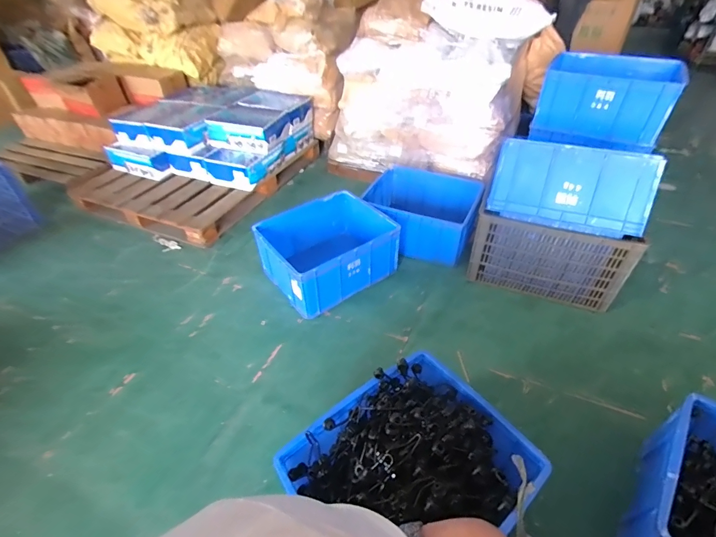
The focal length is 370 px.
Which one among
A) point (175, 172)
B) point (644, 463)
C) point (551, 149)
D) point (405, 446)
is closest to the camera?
point (405, 446)

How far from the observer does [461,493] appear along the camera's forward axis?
0.93m

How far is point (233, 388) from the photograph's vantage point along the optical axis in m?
1.48

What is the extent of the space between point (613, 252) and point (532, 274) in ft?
1.12

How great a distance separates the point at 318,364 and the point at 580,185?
1.26 metres

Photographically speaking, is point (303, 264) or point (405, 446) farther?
point (303, 264)

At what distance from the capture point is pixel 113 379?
1.50 m

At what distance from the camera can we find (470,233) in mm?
1924

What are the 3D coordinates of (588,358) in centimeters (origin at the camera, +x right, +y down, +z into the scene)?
(96.5, 37.8, 154.7)

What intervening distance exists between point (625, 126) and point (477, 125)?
2.372 feet

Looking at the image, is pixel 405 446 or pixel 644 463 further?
pixel 644 463

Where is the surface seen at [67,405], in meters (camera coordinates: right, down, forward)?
(-1.103, 0.520, 1.402)

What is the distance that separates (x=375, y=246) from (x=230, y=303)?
774 mm

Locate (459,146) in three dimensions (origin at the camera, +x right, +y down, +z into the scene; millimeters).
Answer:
(634, -764, 2317)

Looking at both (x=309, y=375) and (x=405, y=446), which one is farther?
(x=309, y=375)

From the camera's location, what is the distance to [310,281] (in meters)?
1.63

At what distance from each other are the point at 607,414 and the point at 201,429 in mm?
1498

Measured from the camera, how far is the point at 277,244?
6.361 ft

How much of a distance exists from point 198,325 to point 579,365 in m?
1.67

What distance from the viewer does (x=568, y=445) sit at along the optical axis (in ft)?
4.14

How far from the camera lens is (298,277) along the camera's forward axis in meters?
1.55

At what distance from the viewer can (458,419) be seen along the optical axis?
3.396ft

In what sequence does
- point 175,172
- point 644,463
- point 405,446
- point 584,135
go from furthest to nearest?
point 175,172, point 584,135, point 644,463, point 405,446
